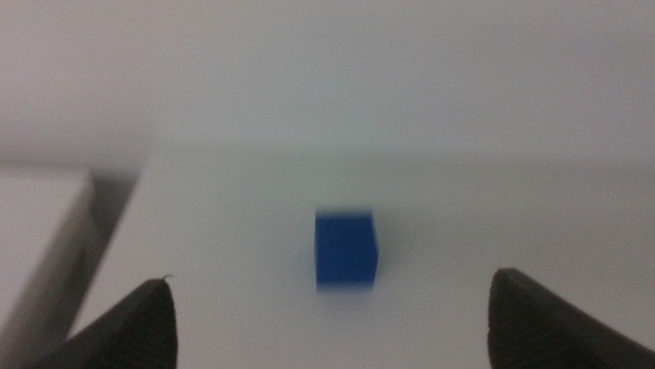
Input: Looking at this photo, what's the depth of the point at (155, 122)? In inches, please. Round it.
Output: 22 in
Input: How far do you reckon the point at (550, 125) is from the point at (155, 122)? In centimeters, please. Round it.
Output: 42 cm
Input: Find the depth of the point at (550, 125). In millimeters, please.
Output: 549 mm
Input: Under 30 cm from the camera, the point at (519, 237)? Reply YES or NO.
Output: NO
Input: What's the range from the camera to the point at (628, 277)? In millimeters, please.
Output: 477 mm
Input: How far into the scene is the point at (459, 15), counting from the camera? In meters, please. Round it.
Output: 0.46 m
